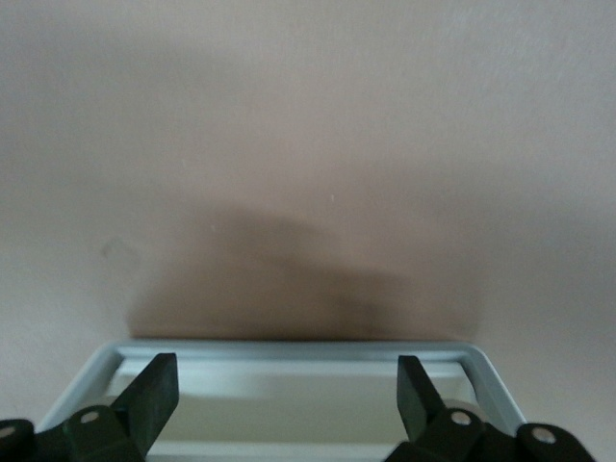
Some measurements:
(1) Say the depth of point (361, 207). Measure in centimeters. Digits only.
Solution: 23.8
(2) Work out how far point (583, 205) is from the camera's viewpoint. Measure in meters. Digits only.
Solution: 0.232
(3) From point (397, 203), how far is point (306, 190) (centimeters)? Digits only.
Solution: 5.8
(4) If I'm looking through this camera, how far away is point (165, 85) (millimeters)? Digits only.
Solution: 210
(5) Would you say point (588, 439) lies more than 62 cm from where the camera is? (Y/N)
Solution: N
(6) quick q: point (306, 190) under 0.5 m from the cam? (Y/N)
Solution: Y
